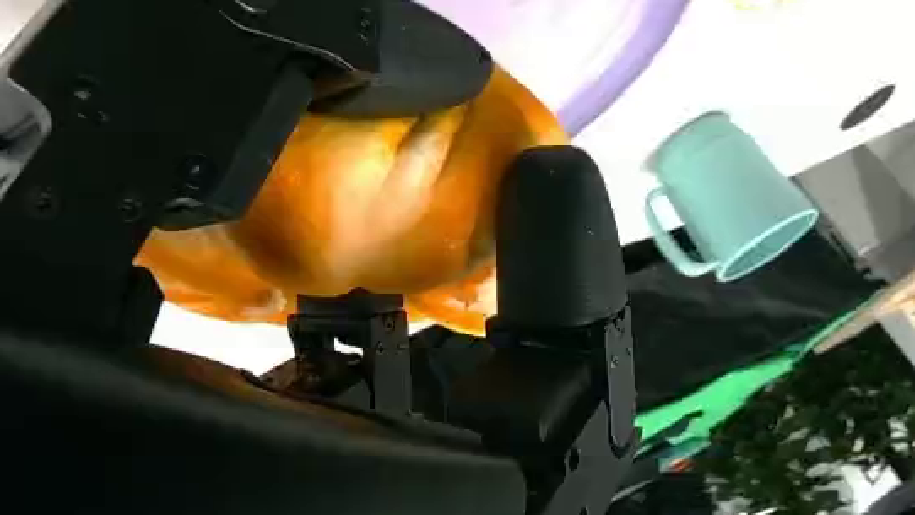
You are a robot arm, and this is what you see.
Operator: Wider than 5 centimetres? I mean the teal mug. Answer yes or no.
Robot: Yes
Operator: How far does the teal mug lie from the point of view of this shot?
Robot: 42 centimetres or so.
